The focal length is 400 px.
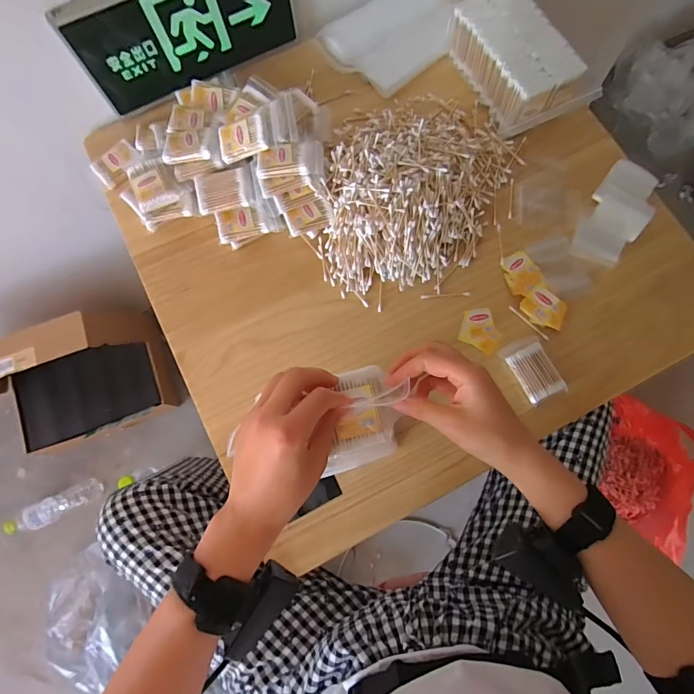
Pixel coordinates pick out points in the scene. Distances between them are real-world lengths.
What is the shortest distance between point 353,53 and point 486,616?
83.4cm

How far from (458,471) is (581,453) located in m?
0.179

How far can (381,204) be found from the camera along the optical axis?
0.562 meters

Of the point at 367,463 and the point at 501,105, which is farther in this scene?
the point at 501,105

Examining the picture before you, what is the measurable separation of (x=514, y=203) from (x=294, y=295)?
0.383 metres

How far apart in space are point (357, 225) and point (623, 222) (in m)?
0.415

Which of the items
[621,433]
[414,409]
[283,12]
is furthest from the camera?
[621,433]

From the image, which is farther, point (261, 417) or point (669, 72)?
point (669, 72)

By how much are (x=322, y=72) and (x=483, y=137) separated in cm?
29.5

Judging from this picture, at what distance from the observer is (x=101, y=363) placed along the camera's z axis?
1.045 meters

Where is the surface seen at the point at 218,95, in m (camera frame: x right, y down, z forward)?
(-0.199, -0.391, 0.661)

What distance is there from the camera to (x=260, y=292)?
2.044ft

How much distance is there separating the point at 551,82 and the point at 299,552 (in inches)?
30.39

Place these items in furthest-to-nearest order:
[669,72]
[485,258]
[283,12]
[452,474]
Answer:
[669,72]
[283,12]
[485,258]
[452,474]

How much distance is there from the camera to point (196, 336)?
604mm

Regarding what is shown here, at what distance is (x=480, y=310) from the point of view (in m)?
0.587

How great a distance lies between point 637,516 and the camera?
99.0 centimetres

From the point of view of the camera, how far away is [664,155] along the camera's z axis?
129.8cm

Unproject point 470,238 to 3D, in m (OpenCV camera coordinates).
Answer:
(0.192, -0.166, 0.611)

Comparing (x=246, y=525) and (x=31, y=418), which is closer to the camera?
(x=246, y=525)

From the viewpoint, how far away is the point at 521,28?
2.067 feet

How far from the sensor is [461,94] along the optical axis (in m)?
0.694

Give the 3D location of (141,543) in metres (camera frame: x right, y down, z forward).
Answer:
(-0.251, 0.243, 0.491)
